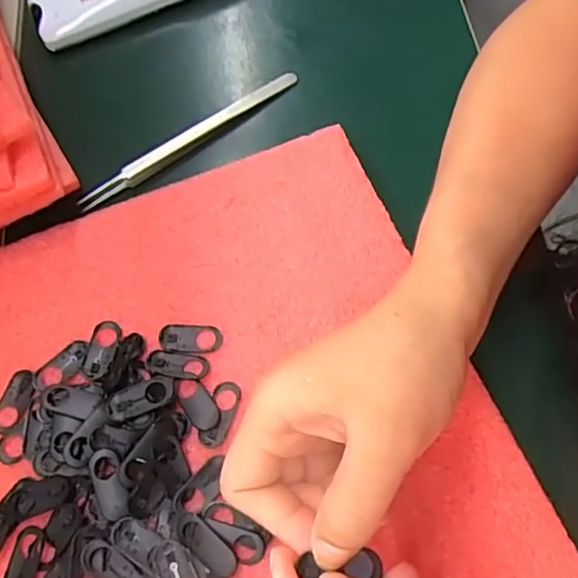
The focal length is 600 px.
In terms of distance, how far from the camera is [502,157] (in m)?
0.268

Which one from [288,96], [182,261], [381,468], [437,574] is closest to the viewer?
[381,468]

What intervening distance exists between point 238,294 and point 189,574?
0.133 meters

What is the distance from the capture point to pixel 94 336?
0.304 metres

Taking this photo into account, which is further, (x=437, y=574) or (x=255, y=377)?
(x=255, y=377)

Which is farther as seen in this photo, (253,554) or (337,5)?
(337,5)

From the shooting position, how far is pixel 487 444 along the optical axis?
10.61 inches

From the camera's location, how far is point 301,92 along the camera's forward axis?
0.381 metres

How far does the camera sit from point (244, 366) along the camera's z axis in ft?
0.964

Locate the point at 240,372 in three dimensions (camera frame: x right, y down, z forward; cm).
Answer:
(-2.4, 4.1, 29.3)

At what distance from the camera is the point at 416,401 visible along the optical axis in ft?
0.659

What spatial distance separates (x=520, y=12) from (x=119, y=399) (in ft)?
0.933

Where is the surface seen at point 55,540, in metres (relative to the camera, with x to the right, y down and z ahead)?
(-0.104, 0.112, 0.265)

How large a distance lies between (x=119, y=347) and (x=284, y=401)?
0.392 ft

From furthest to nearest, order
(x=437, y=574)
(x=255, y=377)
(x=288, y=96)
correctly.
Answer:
(x=288, y=96) > (x=255, y=377) > (x=437, y=574)

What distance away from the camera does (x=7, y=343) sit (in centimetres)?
30.8

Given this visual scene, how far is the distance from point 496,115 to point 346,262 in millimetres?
102

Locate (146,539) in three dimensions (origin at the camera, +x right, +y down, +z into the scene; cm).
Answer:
(-6.3, 11.0, 26.2)

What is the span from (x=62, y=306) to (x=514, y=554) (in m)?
0.247

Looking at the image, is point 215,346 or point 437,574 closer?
point 437,574

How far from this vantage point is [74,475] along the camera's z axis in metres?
0.271

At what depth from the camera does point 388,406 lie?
200mm

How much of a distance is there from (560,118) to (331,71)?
0.159m
